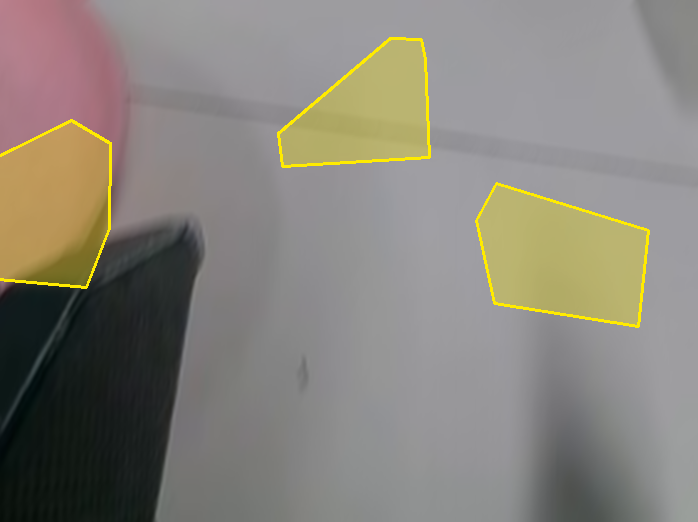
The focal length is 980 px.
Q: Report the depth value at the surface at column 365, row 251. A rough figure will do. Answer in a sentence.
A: The surface at column 365, row 251 has a depth from the camera of 20 cm.
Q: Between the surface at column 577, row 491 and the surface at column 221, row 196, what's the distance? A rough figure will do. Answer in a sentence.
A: A string stretched from the surface at column 577, row 491 to the surface at column 221, row 196 would measure 9 cm.
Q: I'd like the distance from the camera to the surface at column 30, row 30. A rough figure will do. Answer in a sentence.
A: In this image, the depth of the surface at column 30, row 30 is roughly 23 cm.
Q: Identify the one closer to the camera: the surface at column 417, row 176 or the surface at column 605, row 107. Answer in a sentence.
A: Between the surface at column 417, row 176 and the surface at column 605, row 107, the one that comes first in depth is the surface at column 417, row 176.
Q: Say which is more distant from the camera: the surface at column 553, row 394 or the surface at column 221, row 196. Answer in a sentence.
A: Between the surface at column 553, row 394 and the surface at column 221, row 196, the object deeper in the scene is the surface at column 221, row 196.
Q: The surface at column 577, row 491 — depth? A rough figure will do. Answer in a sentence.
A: Looking through the camera, the surface at column 577, row 491 is about 16 cm away.
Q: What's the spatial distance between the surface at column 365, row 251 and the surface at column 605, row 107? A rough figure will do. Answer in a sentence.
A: A straight line from the surface at column 365, row 251 to the surface at column 605, row 107 would be 10 cm long.
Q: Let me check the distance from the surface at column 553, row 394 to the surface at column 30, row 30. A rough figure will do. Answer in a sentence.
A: A straight line from the surface at column 553, row 394 to the surface at column 30, row 30 would be 15 cm long.
